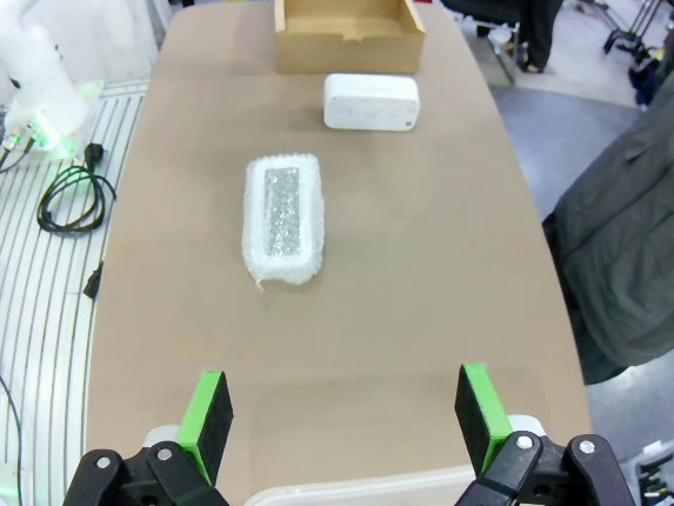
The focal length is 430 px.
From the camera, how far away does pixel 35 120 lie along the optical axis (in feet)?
2.21

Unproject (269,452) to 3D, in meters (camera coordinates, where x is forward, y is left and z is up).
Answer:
(0.410, 0.070, -0.207)

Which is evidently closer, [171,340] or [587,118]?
[171,340]

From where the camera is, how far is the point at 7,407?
508mm

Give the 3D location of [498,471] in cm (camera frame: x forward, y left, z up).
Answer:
(8.3, -3.6, -4.9)

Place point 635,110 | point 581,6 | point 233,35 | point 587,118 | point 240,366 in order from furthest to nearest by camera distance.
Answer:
point 581,6 > point 635,110 > point 587,118 > point 233,35 > point 240,366

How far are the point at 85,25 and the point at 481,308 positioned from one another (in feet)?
6.01

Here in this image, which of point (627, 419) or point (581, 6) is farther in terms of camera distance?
point (581, 6)

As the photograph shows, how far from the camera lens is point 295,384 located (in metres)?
0.45

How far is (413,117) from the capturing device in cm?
60.0

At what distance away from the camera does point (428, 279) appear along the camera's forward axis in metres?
0.52

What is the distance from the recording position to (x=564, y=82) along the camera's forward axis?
7.364 ft

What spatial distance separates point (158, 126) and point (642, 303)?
774 millimetres

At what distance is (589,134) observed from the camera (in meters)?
2.04

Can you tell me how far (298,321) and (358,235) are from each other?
5.32 inches

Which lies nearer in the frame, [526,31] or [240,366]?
[240,366]

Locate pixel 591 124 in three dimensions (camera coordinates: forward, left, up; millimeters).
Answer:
(2088, -1457, 742)

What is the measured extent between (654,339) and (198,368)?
0.64m

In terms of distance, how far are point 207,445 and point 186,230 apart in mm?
458

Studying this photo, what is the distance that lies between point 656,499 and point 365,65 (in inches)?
68.45

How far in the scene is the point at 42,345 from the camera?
56.6 centimetres

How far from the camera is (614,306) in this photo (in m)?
0.55

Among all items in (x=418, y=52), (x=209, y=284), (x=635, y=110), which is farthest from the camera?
(x=635, y=110)
